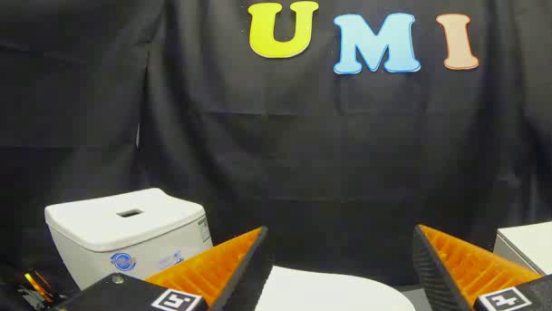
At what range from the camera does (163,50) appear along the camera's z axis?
1.240 metres

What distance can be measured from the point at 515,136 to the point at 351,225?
0.817m

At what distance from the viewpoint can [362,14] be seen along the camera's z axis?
1.067 m

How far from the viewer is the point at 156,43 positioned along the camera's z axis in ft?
4.054

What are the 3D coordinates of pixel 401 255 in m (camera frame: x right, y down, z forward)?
(0.515, 0.530, 1.172)

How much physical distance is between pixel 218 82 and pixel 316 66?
0.421 metres

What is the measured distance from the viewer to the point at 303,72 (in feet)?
3.758

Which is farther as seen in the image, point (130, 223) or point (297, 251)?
point (297, 251)

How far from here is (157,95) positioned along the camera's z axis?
1.230 meters

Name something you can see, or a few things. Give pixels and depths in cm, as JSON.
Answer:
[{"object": "white tank", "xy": [125, 236], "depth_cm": 47.2}]

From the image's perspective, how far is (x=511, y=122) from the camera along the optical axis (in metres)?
0.933

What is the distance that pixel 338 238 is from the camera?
3.966ft

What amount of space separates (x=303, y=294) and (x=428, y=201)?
2.649 feet

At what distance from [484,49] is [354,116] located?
0.677 metres

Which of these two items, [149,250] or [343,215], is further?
[343,215]

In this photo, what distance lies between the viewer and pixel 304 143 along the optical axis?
1181mm

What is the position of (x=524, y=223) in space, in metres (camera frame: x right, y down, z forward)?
(1.020, 0.405, 0.926)
